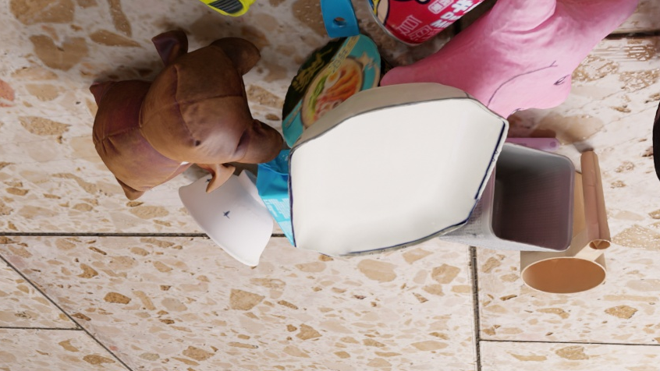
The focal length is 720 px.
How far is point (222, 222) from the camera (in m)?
0.742
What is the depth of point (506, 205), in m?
0.647
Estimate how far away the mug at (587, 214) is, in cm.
72.2
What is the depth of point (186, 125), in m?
0.572
